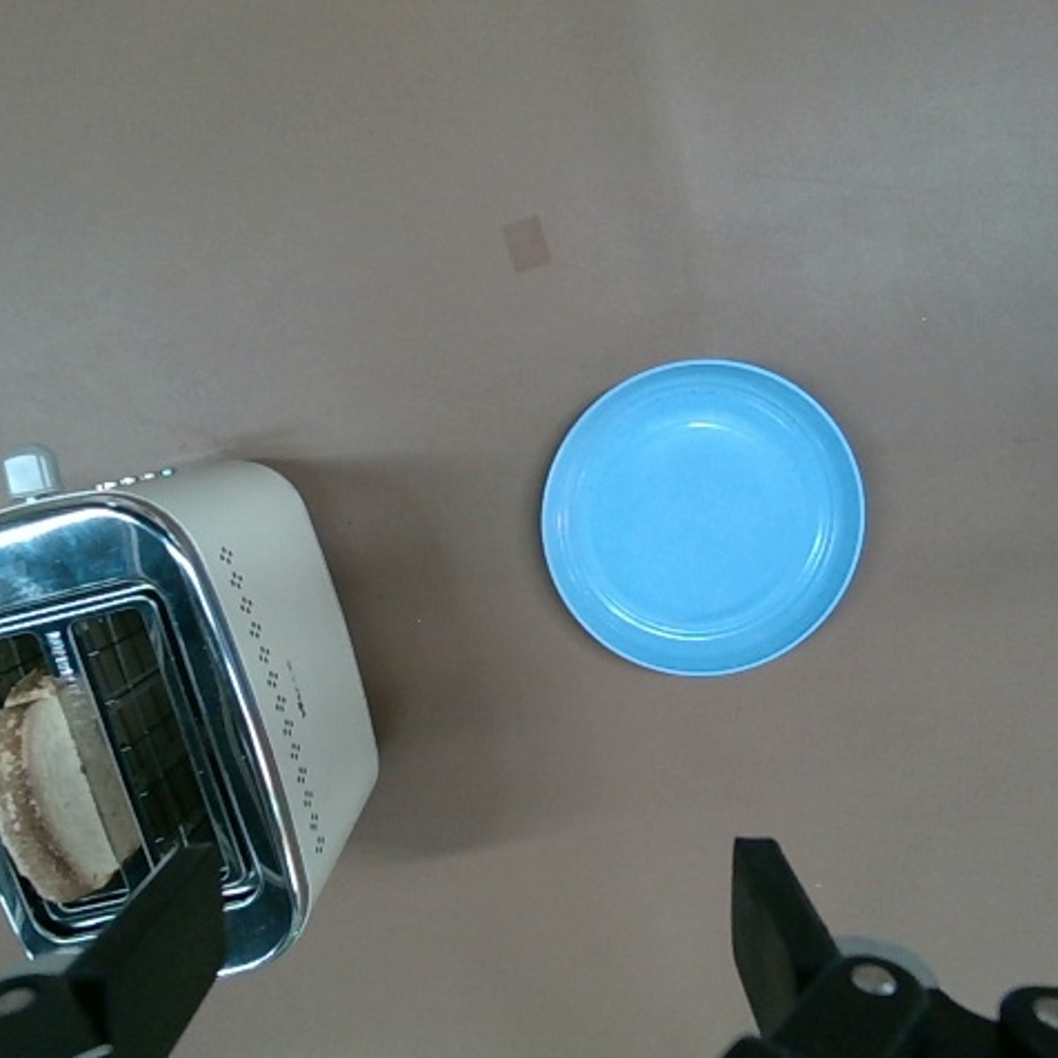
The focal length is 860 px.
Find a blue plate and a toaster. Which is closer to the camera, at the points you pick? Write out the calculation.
Blue plate: pixel (705, 507), depth ≈ 54.9 cm
Toaster: pixel (172, 590), depth ≈ 38.9 cm
Compare the depths: 38.9 < 54.9
Answer: toaster
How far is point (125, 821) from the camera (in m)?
0.417
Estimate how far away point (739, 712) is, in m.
0.580
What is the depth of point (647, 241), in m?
0.529
